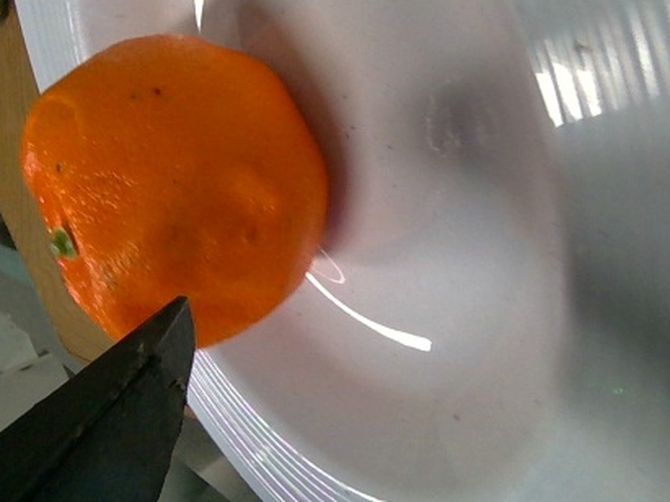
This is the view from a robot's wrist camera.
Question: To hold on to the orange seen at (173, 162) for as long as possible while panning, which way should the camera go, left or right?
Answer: left

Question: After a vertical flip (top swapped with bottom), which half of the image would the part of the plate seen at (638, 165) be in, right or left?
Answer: right

